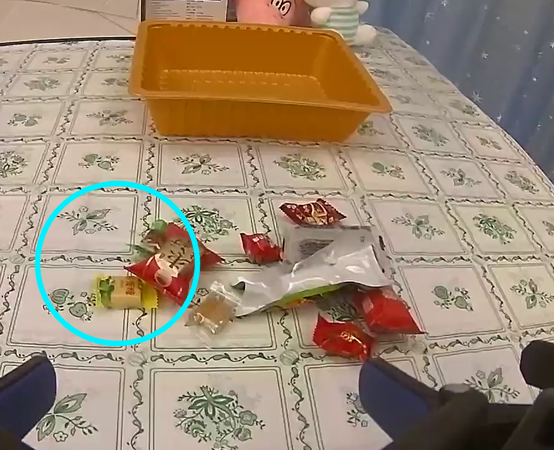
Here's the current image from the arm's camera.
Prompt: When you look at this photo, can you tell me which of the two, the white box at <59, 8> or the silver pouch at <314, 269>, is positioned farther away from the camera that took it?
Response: the white box

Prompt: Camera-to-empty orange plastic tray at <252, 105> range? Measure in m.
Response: 0.448 metres

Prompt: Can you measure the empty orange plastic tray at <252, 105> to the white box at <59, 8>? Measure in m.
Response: 0.408 metres

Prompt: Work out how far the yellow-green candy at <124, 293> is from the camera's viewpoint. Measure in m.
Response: 0.304 metres

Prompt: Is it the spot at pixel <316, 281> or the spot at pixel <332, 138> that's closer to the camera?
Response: the spot at pixel <316, 281>

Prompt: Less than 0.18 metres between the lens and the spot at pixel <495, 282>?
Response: no

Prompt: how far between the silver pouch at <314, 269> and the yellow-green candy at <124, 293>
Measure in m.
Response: 0.134 metres

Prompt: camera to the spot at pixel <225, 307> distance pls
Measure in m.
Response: 0.311 metres

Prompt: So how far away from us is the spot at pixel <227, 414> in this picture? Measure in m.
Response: 0.265 metres

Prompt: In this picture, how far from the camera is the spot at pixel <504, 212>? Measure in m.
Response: 0.480 metres

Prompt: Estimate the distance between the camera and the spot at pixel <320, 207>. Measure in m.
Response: 0.399 metres

